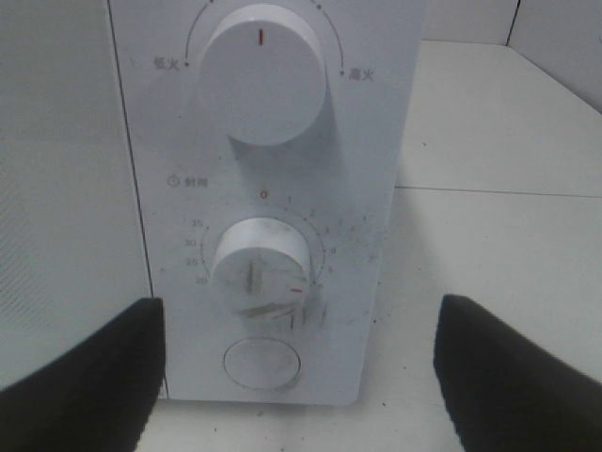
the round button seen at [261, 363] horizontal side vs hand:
Left
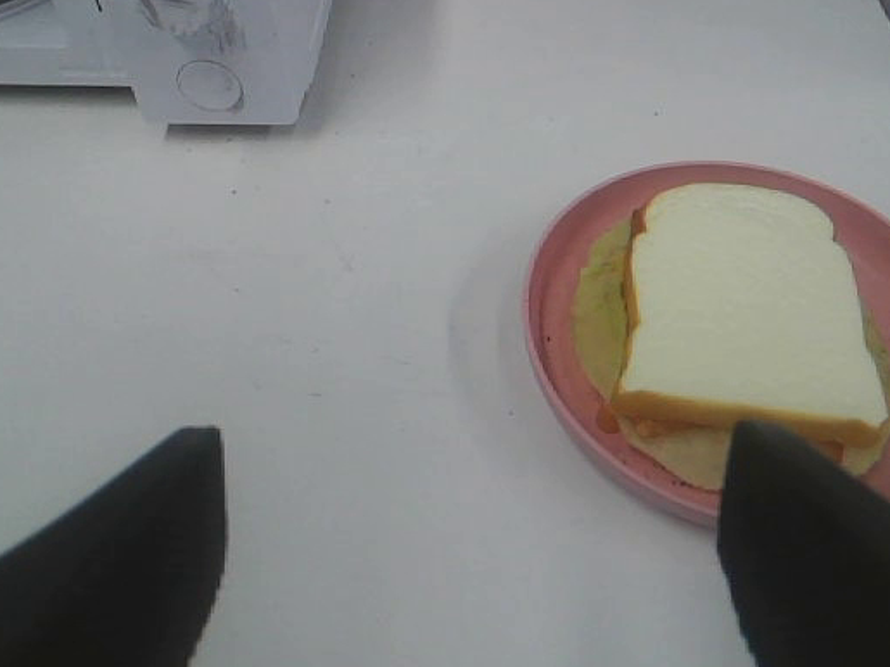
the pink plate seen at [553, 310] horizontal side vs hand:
Right
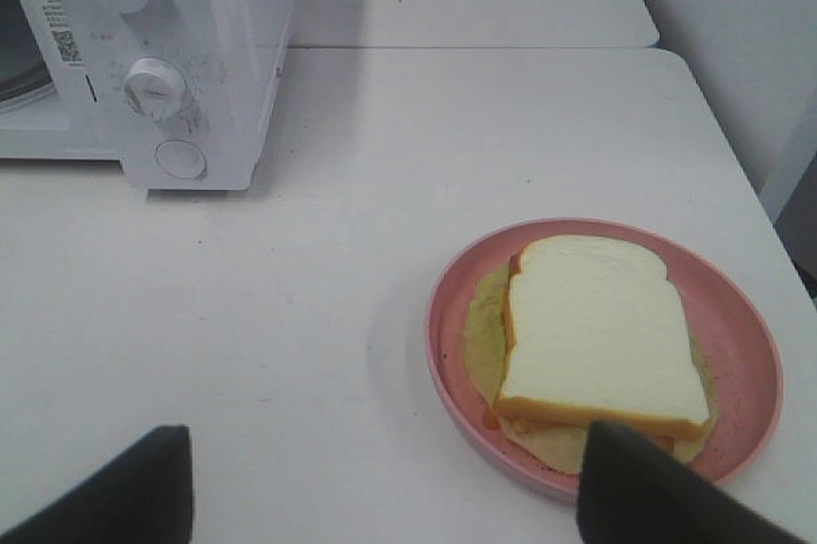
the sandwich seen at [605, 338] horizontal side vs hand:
Right
